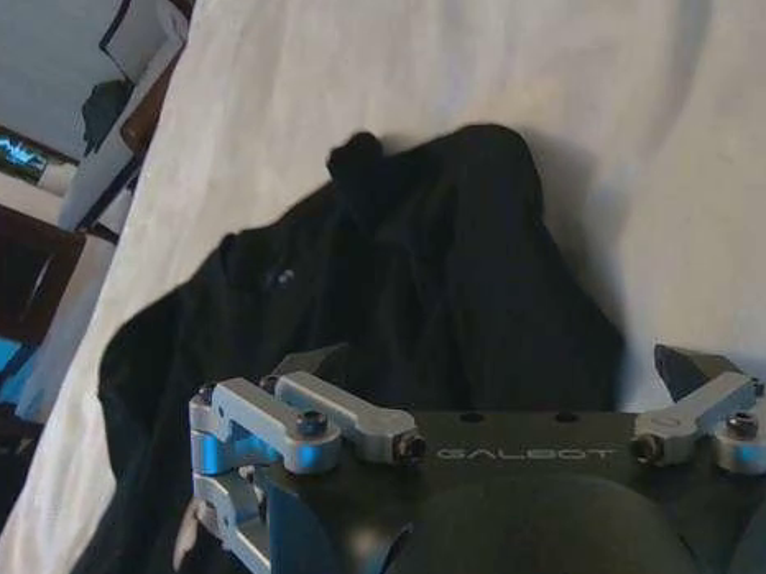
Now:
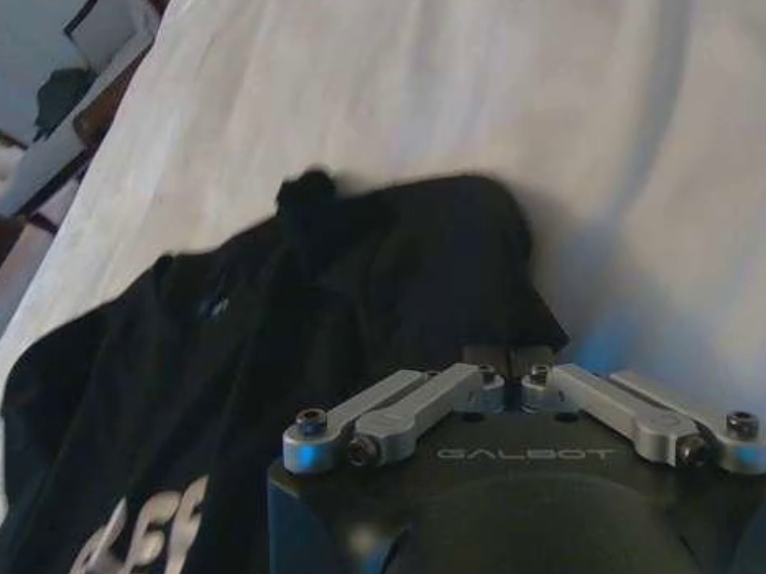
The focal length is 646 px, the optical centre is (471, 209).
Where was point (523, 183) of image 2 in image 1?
[560, 122]
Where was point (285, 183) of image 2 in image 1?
[333, 150]
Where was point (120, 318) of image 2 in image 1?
[195, 297]
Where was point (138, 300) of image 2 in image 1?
[209, 278]
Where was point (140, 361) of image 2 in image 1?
[217, 334]
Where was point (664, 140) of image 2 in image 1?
[701, 55]
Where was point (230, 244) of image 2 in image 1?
[288, 215]
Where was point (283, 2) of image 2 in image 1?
out of view
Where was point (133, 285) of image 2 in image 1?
[202, 266]
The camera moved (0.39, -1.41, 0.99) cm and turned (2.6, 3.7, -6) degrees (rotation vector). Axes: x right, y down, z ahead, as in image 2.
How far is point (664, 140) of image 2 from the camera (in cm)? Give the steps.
Same point in image 1: (701, 55)
Lens distortion: small
With the camera's turn undone = (701, 55) rotated by (-2.6, -3.7, 6) degrees = (666, 110)
Disparity in y = 110 - 140 = -30 px
Pixels from centre = 110 - 209 = -99 px
Depth = (focal length · move down - pixels from centre · move ahead) / disparity = (646 · (-1.41) - (-99) · 0.99) / (-30) = (-910.86 - (-98.01)) / (-30) = -812.85 / (-30) = 27.1 cm
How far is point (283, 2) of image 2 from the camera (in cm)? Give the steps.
Same point in image 1: out of view, so can't triangulate
Depth ≈ 75.5 cm
